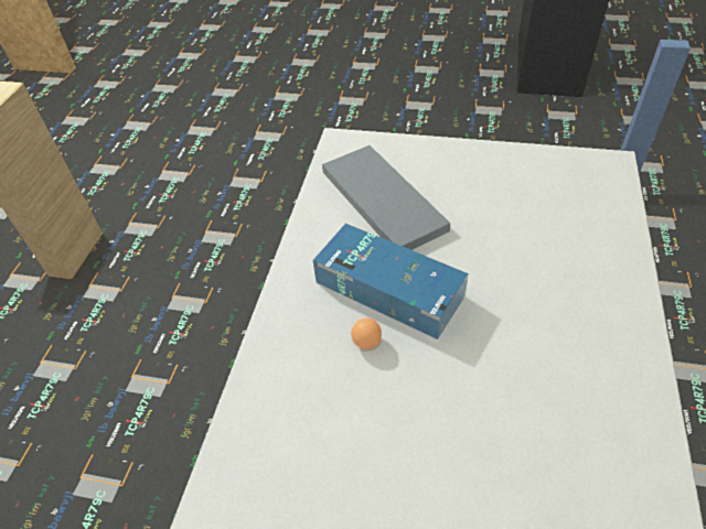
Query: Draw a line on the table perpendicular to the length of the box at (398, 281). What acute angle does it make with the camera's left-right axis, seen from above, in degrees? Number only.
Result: 54
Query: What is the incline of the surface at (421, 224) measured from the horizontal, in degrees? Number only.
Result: 0
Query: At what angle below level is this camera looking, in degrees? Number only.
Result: 48
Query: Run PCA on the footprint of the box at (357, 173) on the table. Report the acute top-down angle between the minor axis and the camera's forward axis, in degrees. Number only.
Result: 59
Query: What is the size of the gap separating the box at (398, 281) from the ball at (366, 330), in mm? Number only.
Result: 32
